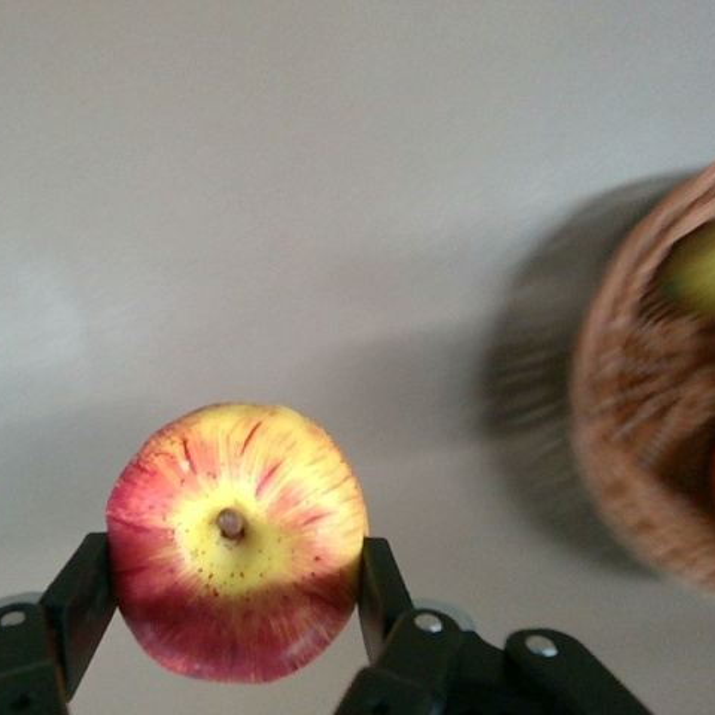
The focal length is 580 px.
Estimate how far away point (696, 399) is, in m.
0.332
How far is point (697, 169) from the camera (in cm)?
33.2
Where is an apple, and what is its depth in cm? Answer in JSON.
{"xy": [236, 517], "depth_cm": 13.9}
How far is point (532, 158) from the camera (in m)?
0.333
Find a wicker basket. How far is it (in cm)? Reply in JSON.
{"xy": [657, 393], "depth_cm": 33.1}
